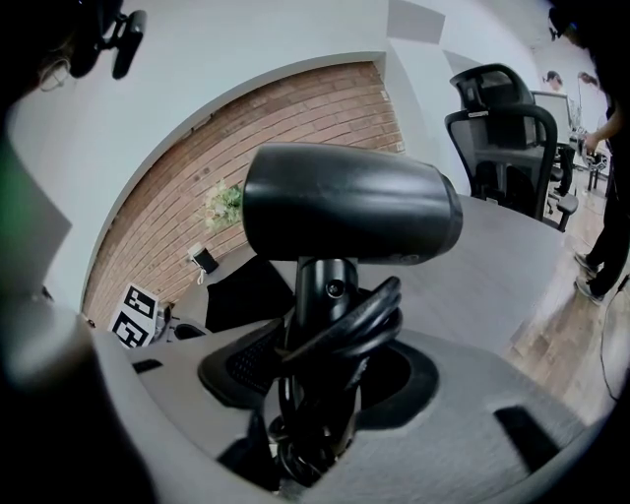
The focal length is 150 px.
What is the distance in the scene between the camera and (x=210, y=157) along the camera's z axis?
0.597 meters

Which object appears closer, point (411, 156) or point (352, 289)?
point (352, 289)

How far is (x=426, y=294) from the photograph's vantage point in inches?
6.97

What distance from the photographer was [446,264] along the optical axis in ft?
0.645

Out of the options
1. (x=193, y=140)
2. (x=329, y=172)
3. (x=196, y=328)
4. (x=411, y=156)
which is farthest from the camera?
(x=411, y=156)

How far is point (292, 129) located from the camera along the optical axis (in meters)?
0.612

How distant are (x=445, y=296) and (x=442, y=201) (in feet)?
0.565

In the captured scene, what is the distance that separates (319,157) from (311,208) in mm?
27

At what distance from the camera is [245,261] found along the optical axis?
0.573m

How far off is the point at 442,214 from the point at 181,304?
84.2 cm

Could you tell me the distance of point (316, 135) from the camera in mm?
639

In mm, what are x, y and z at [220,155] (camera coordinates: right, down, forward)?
(-478, -463, 605)

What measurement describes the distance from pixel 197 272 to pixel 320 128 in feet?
3.779

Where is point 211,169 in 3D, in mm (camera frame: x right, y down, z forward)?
(-541, -398, 625)

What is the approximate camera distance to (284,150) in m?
0.070

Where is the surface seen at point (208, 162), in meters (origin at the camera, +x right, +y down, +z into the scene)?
(-0.554, -0.432, 0.607)

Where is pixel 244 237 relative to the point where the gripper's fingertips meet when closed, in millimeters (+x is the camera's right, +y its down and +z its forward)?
(-403, -105, 701)

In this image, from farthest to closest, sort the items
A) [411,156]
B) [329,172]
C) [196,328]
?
[411,156], [196,328], [329,172]

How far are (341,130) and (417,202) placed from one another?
81.6 cm

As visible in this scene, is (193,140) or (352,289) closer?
(352,289)

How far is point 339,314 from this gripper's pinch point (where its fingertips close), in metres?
0.042

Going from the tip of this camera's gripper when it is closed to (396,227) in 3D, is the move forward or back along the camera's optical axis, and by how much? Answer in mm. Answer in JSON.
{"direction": "back", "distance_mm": 38}

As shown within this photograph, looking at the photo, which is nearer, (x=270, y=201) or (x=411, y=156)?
(x=270, y=201)

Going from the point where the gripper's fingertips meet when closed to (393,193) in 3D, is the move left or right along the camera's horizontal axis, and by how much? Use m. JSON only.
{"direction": "right", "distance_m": 0.044}

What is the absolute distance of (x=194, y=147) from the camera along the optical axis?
55.3cm

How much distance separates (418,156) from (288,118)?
71.5 cm

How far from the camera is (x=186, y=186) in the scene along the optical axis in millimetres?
629
